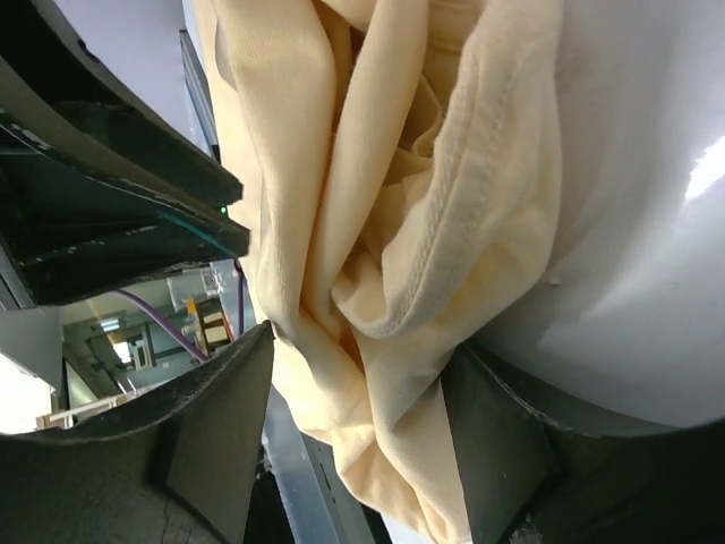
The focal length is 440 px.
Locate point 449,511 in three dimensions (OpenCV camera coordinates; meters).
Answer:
(0.028, 0.075, 0.139)

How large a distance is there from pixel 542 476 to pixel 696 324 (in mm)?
40

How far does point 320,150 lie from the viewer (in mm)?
107

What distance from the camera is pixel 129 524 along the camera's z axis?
0.062 m

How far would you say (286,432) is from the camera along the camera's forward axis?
54.1 centimetres

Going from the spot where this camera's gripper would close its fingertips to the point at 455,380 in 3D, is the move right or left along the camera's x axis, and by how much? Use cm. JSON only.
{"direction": "right", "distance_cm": 2.9}

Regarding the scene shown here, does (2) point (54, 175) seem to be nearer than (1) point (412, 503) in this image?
Yes

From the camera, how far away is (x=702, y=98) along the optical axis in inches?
2.70

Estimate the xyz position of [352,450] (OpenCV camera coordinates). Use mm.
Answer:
(-3, 66, 166)

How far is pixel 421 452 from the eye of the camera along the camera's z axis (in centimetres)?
13.5

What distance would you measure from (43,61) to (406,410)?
0.547ft

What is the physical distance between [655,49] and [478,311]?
0.060m

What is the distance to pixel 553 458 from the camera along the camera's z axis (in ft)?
0.205

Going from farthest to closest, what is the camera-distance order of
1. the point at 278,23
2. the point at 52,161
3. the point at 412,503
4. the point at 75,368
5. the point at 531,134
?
the point at 75,368, the point at 412,503, the point at 52,161, the point at 278,23, the point at 531,134

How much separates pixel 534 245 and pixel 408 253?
0.026 m

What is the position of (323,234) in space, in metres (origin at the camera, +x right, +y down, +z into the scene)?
(-0.009, -0.010, 0.113)

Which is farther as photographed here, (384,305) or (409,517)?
(409,517)

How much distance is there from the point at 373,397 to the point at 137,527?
0.248ft

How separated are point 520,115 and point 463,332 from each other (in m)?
0.053

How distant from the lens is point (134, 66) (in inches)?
24.51

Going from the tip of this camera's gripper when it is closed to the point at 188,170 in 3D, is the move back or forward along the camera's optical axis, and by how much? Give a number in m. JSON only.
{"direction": "forward", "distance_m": 0.046}

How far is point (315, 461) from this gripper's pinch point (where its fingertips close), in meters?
0.311

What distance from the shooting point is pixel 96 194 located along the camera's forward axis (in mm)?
146

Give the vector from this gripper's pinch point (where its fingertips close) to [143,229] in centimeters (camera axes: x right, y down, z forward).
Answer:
(-7.7, -3.7, 1.2)

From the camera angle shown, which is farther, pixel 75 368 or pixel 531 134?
pixel 75 368

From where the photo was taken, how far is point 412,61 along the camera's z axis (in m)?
0.095

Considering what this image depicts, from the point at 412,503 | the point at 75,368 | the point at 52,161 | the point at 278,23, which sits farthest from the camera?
the point at 75,368
